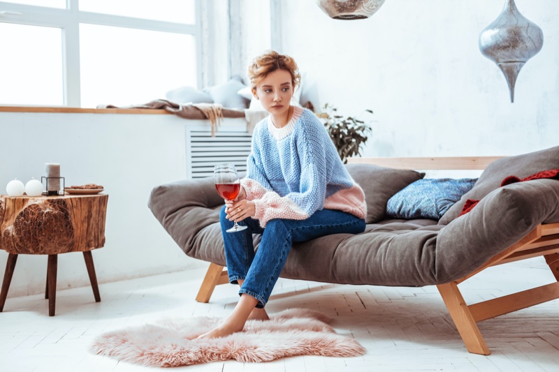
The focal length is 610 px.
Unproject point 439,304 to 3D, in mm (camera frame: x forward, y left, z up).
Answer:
(2756, -728, -539)

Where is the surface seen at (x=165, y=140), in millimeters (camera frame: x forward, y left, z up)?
(3918, 738, 293)

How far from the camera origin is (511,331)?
2277 millimetres

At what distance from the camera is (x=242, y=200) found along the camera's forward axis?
2184 millimetres

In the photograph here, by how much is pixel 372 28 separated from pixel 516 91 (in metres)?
1.24

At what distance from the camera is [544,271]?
3.43m

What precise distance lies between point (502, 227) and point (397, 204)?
1148 mm

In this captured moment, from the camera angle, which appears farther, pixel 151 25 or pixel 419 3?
pixel 151 25

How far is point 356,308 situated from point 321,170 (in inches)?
30.3

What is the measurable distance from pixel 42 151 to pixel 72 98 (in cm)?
141

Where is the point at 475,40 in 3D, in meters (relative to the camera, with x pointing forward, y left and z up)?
(3.68, -1.19, 0.89)

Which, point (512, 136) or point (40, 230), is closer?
point (40, 230)

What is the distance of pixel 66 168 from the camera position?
3477 mm

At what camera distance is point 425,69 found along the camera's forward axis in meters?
3.97

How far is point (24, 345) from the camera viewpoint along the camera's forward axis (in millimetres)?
2301

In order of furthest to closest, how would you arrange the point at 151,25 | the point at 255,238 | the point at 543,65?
1. the point at 151,25
2. the point at 543,65
3. the point at 255,238

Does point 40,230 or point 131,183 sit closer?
point 40,230

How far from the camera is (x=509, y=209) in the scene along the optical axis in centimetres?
182

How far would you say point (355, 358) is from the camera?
2012 mm

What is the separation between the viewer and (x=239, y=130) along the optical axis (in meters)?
4.36

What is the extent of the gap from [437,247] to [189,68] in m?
3.89

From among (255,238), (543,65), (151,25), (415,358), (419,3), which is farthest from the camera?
(151,25)

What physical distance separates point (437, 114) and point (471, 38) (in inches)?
20.2
